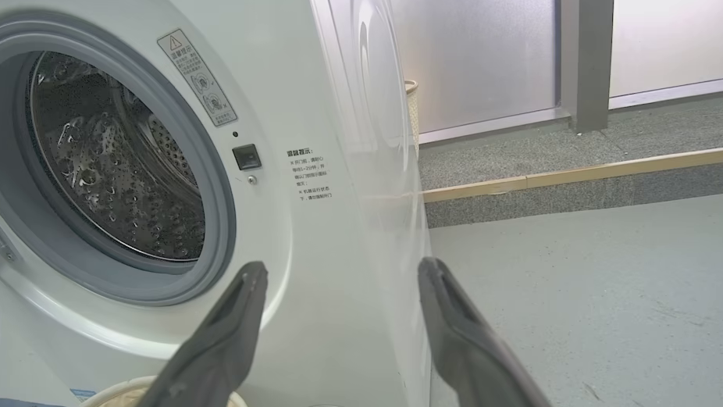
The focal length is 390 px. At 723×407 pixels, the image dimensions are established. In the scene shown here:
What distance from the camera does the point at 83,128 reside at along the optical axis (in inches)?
20.42

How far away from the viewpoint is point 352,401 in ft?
1.52

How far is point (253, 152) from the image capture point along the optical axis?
0.34m

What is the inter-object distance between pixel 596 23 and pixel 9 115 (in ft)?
4.06

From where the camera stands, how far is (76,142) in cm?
51.4

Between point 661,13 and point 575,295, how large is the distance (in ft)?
2.78

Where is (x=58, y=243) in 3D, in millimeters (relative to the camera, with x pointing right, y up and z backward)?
(-395, -52, -475)

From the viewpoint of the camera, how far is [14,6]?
1.026 ft

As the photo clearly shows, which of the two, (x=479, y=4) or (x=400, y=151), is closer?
(x=400, y=151)

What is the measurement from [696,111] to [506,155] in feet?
1.69

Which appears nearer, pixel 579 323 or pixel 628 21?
pixel 579 323

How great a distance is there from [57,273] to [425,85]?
1.06m

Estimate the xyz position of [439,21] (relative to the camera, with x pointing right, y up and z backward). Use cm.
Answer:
(22.1, 52.4, -113.8)

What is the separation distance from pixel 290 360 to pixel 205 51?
340 millimetres

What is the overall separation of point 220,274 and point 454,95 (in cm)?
101.3

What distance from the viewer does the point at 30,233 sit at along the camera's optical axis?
45.5 cm

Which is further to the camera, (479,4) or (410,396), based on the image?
(479,4)

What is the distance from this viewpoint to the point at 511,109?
1234 mm

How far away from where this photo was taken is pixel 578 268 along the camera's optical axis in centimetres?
80.9

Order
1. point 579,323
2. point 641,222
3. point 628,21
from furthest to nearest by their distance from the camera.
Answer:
1. point 628,21
2. point 641,222
3. point 579,323

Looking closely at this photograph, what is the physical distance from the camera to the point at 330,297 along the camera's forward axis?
385 millimetres

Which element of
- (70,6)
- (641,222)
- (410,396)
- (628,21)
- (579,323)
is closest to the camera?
(70,6)

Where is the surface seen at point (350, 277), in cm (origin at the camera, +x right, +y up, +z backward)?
(-1.1, -7.1, -36.7)
